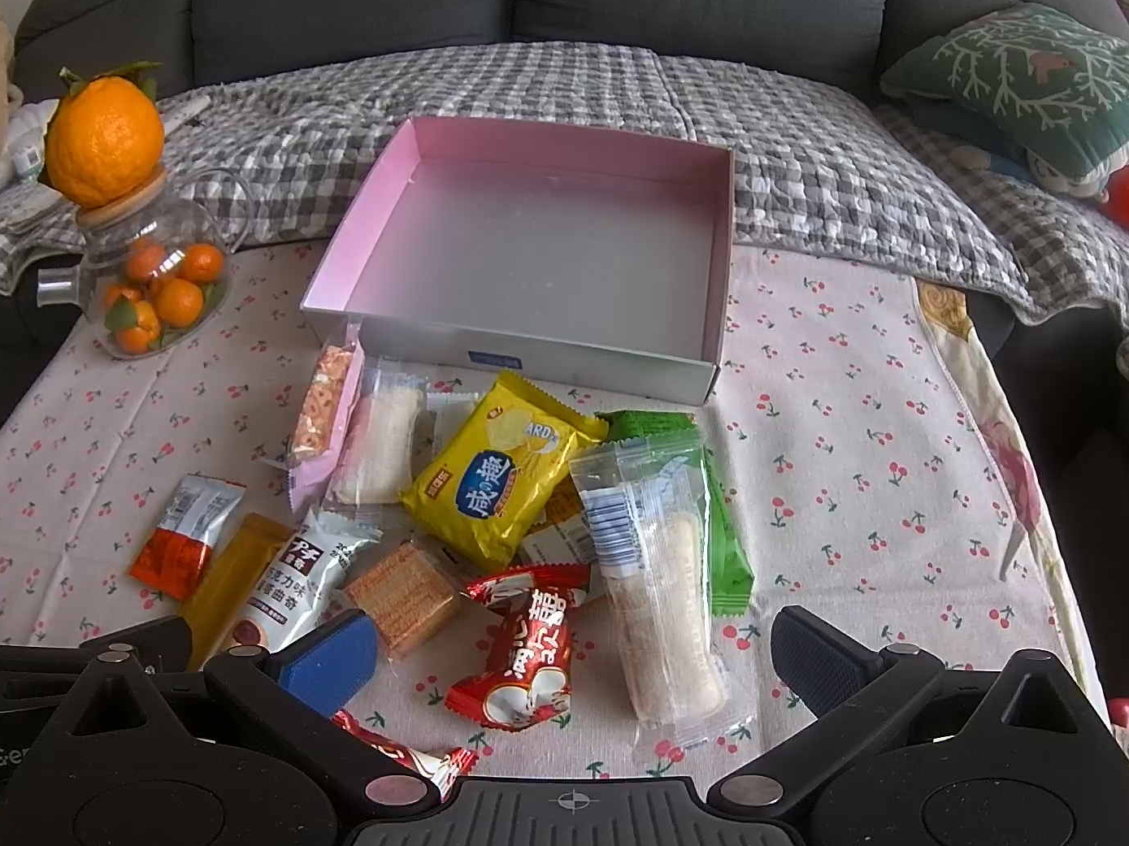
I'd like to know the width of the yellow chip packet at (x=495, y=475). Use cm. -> 5.3 cm
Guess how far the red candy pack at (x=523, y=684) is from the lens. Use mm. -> 225 mm
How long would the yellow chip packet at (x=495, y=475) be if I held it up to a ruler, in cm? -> 8.7 cm
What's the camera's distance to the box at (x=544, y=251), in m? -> 0.405 m
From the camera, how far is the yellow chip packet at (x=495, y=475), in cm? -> 27.5 cm
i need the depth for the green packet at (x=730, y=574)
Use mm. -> 249 mm
